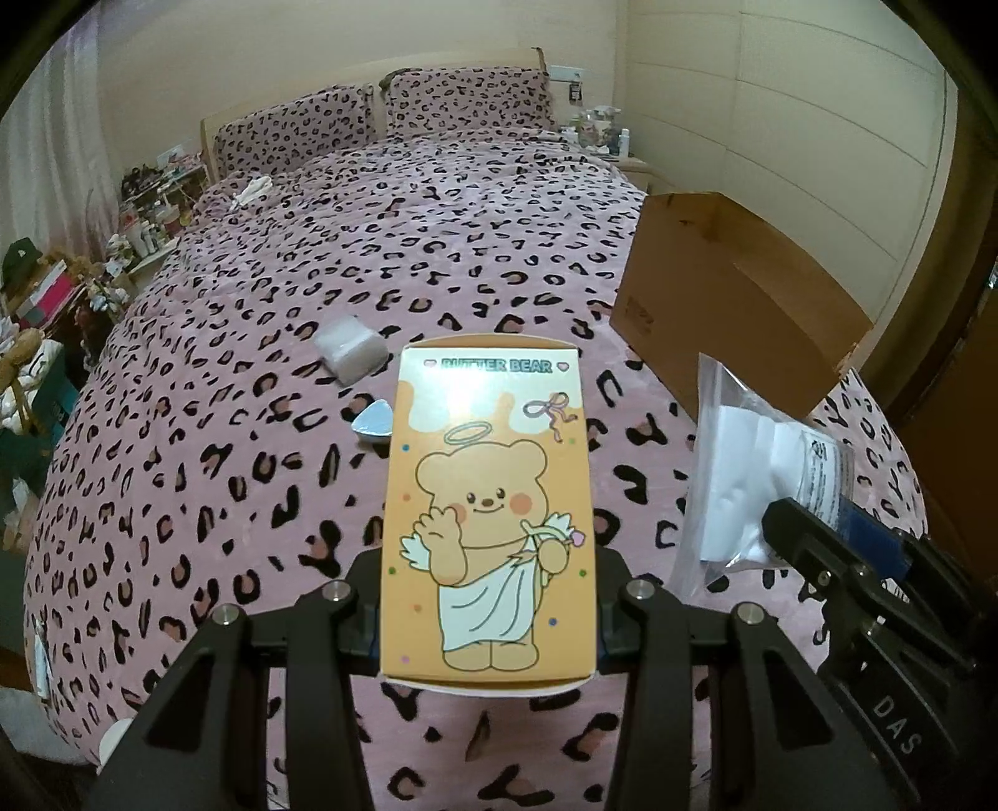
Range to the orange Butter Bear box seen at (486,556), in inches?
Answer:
2.9 in
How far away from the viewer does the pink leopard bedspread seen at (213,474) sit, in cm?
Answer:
33.3 cm
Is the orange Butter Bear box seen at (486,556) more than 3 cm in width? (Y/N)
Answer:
Y
